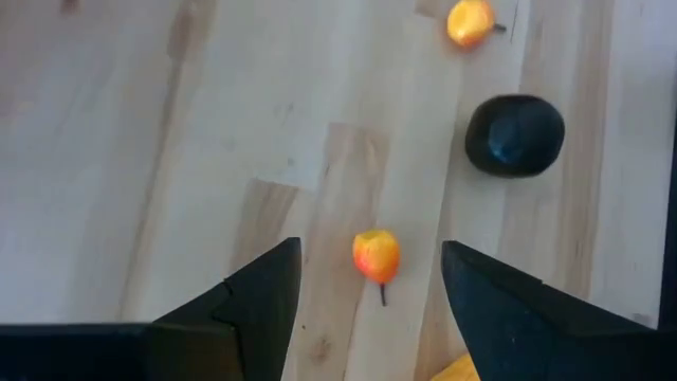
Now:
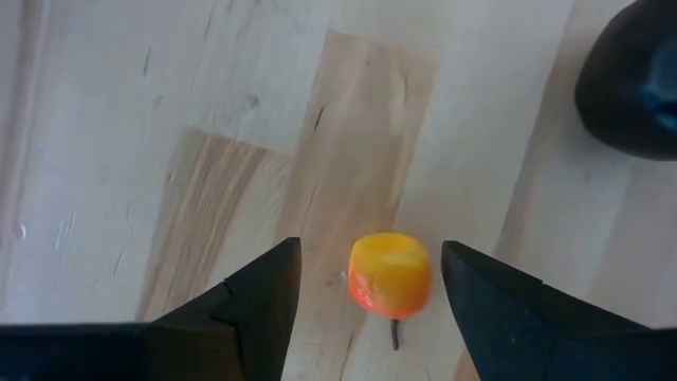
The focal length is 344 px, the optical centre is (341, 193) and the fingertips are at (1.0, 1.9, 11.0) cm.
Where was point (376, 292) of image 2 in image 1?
[369, 266]
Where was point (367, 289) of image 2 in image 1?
[364, 264]
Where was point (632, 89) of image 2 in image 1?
[484, 142]
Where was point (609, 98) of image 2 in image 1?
[477, 148]
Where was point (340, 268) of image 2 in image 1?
[346, 255]
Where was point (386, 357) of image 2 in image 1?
[379, 311]
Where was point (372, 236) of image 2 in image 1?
[365, 232]
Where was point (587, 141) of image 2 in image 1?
[478, 172]
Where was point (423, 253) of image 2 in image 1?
[394, 240]
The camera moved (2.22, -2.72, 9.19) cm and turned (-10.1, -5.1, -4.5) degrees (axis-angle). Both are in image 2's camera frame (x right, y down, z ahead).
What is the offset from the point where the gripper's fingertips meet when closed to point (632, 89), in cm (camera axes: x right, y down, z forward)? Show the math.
Match in image 1: (484, 142)
Lens distortion: small
Without the rotation = (484, 142) rotated by (10.1, 5.1, 4.5) degrees = (535, 88)
Parallax in x = 535 - 632 = -97 px
Pixels from centre = 535 - 341 = 194 px
Depth = (focal length * move right - pixels from centre * move ahead) / parallax = (344 * 2.22 - 194 * 9.19) / (-97) = (763.68 - 1782.86) / (-97) = -1019.18 / (-97) = 10.5 cm
Right of the camera = (x - centre x) * depth / focal length = (632 - 341) * 10.5 / 344 = 8.9 cm
Down from the camera = (y - centre y) * depth / focal length = (89 - 193) * 10.5 / 344 = -3.2 cm
From the fingertips = (right, down, depth) - fingertips = (8.9, -3.2, 10.5) - (1.0, 1.9, 11.0) = (7.9, -5.1, -0.5) cm
Between the fingers? no
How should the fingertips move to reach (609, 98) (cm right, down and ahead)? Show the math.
Match in image 1: (477, 148)
Lens distortion: small
Without the rotation = (477, 148) rotated by (10.1, 5.1, 4.5) degrees = (526, 94)
Parallax in x = 526 - 609 = -83 px
Pixels from centre = 526 - 341 = 185 px
Depth = (focal length * move right - pixels from centre * move ahead) / parallax = (344 * 2.22 - 185 * 9.19) / (-83) = (763.68 - 1700.15) / (-83) = -936.47 / (-83) = 11.3 cm
Right of the camera ≈ 9.0 cm
Down from the camera ≈ -3.2 cm
From the fingertips = (right, down, depth) - fingertips = (9.0, -3.2, 11.3) - (1.0, 1.9, 11.0) = (8.0, -5.1, 0.3) cm
Between the fingers? no
